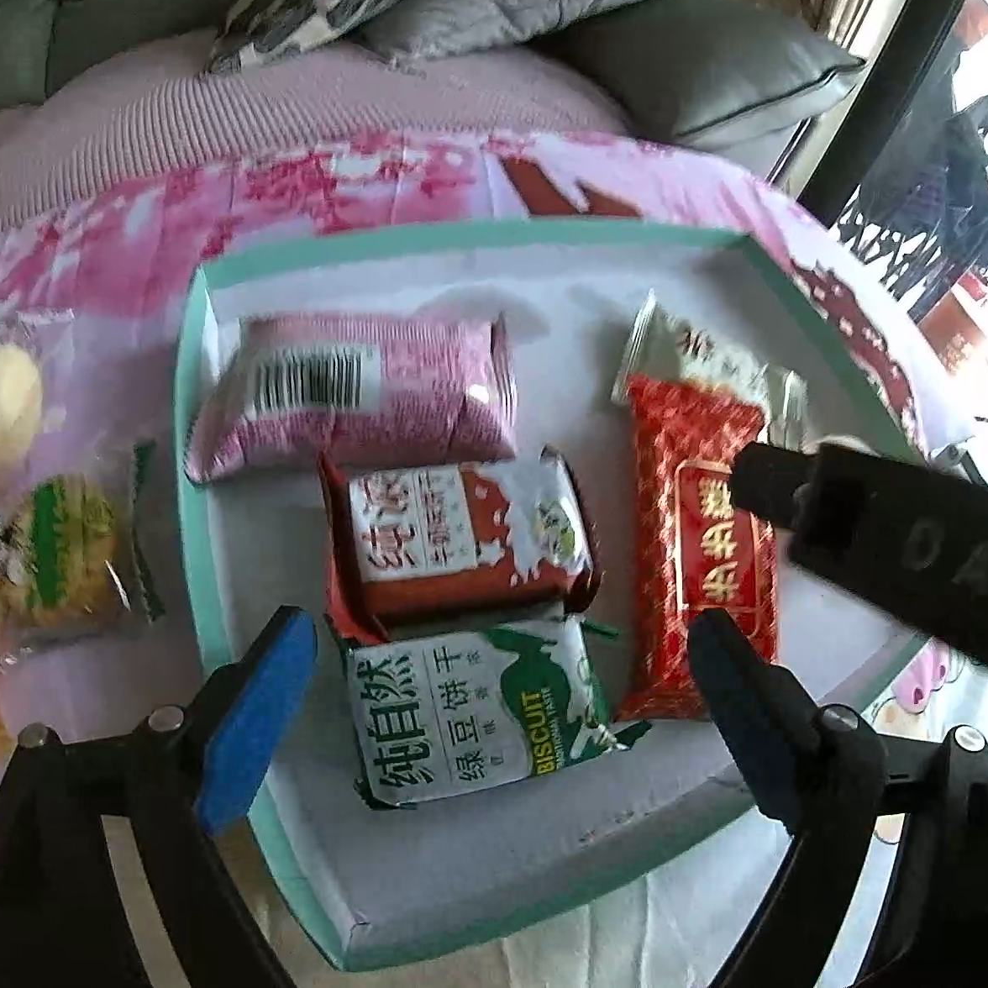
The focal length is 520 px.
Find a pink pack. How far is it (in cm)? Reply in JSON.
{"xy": [367, 401], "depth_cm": 14.2}
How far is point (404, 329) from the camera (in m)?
0.154
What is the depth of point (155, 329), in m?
0.180
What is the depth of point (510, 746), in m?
0.109
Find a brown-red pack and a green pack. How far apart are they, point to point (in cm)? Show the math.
Brown-red pack: pixel (459, 543), depth ≈ 13.4 cm
Green pack: pixel (480, 716), depth ≈ 11.2 cm
Offset in the image plane ≈ 3.9 cm
Depth offset = 13.4 - 11.2 = 2.2 cm
Total distance = sqrt(offset in the image plane^2 + depth offset^2) = sqrt(3.9^2 + 2.2^2) = 4.5 cm
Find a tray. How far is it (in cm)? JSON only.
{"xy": [199, 485], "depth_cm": 13.2}
